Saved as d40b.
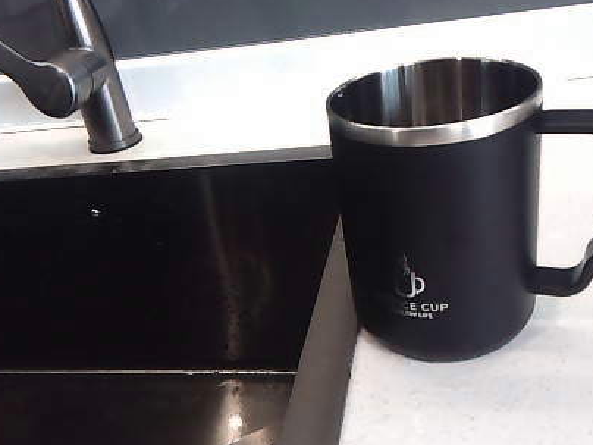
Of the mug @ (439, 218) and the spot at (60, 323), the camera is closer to the mug @ (439, 218).
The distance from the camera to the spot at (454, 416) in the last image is 26.2 cm.
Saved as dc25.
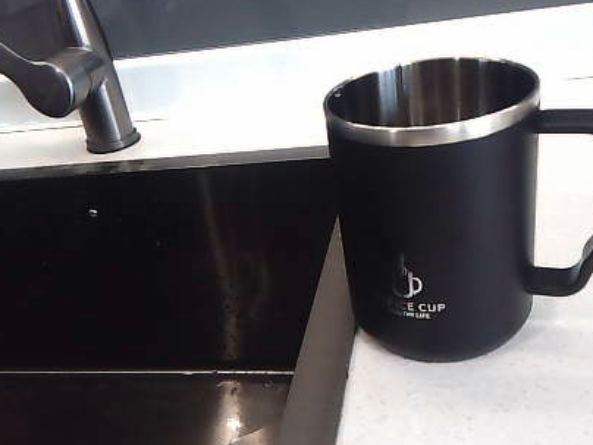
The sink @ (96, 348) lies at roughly 57.6 cm from the camera.
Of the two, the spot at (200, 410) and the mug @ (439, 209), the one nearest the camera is the mug @ (439, 209).
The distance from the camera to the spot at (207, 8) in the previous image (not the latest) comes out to 61.0 cm.
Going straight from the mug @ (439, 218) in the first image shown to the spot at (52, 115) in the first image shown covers 37.5 cm.
